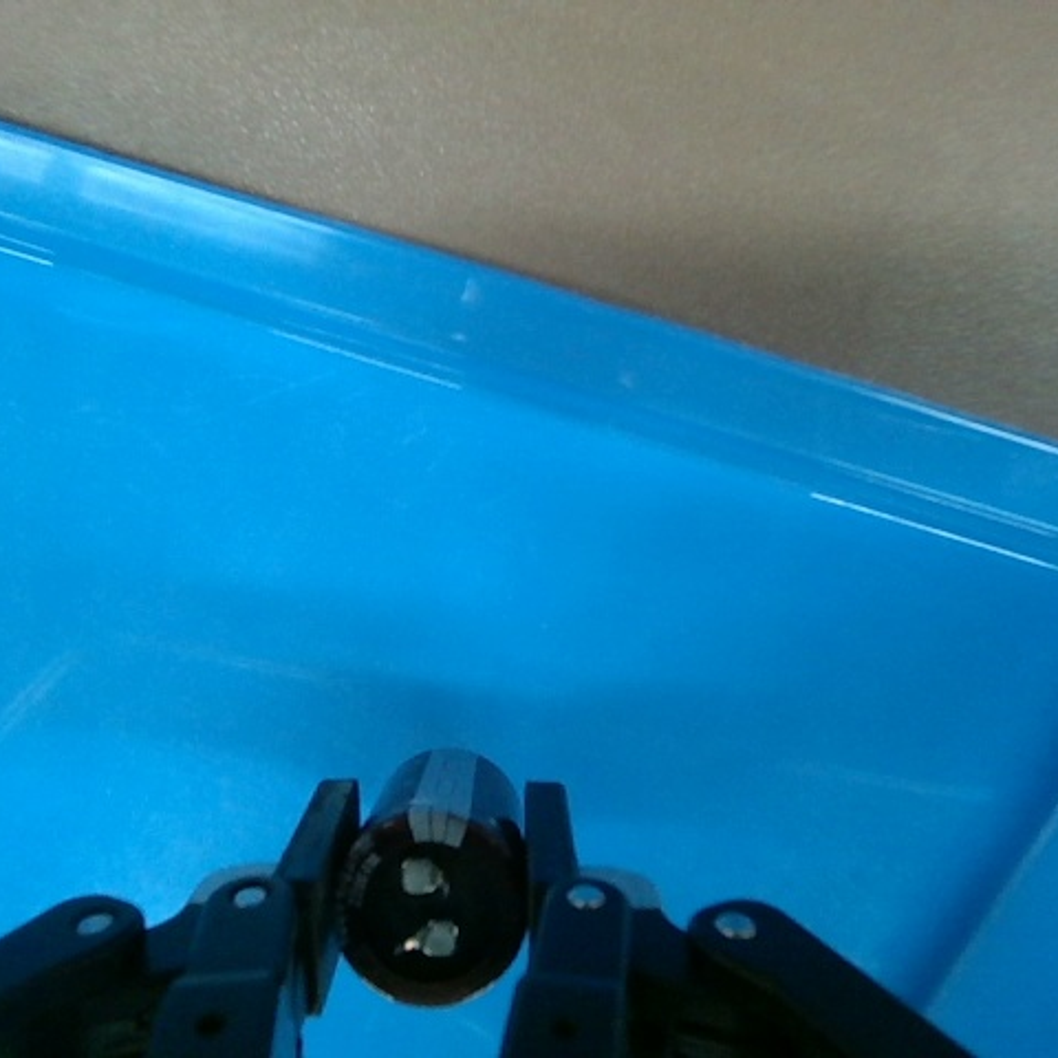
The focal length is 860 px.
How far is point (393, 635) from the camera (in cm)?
18.8
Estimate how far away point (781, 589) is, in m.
0.179
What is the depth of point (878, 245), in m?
0.158
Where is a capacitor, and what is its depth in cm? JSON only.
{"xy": [433, 887], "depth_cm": 12.8}
